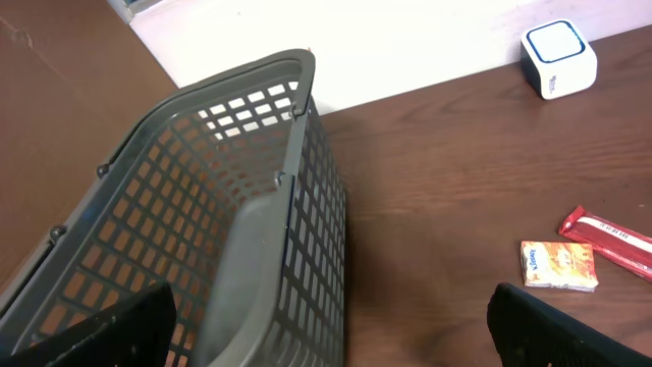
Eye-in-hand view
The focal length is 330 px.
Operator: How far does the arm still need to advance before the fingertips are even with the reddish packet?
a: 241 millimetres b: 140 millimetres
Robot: a
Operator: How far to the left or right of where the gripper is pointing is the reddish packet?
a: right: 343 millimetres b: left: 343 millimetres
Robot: a
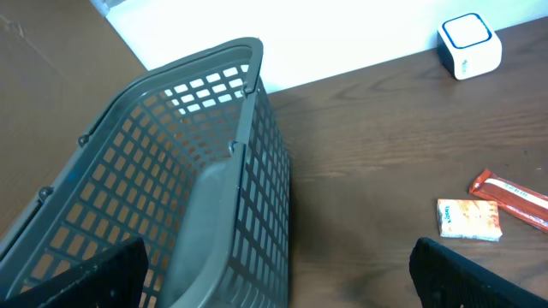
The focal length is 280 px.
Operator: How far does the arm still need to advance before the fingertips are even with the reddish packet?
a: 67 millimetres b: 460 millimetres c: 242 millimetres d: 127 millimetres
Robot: c
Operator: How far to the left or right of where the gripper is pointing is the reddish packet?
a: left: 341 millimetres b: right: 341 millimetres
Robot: b
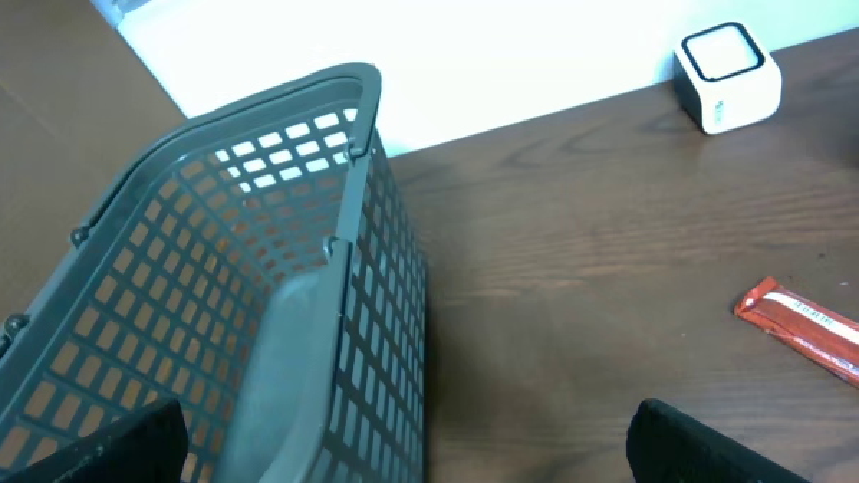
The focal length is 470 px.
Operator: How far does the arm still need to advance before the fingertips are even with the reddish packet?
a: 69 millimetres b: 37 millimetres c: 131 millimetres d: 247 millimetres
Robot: d
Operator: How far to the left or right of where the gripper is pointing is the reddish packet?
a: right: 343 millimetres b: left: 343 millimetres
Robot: a
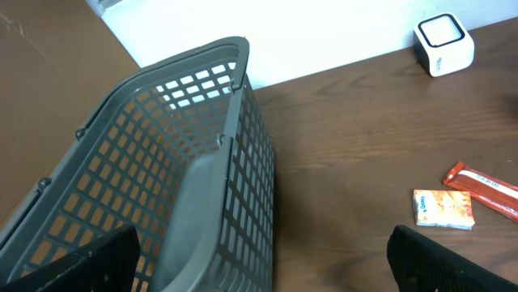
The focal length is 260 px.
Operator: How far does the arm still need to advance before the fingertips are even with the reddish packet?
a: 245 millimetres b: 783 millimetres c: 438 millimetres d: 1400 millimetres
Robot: a
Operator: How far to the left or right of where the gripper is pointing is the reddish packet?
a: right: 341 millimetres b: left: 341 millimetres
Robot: a
